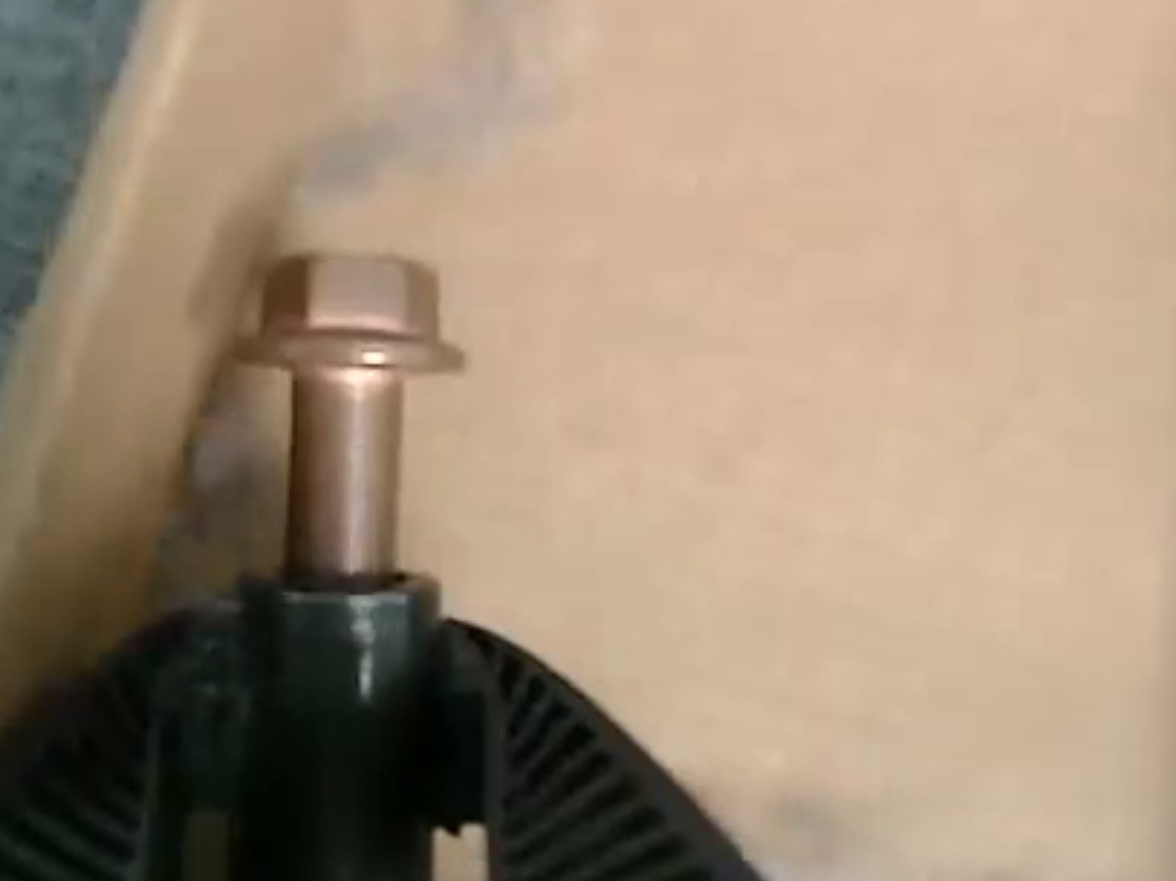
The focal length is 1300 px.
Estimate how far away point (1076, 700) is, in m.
0.161
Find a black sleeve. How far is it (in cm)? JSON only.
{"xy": [325, 787], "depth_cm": 11.1}
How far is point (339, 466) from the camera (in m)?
0.118
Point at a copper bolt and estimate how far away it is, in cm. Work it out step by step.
Position in the image: (348, 402)
Edge pixels: (351, 255), (351, 576)
Span in pixels = 576 - 255 = 321 px
Physical span ≈ 2.9 cm
Depth = focal length · physical span / span in pixels = 1300 · 2.9 / 321 = 11.7 cm
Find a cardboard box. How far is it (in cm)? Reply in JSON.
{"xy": [836, 431], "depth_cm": 16.9}
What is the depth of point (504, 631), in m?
0.157
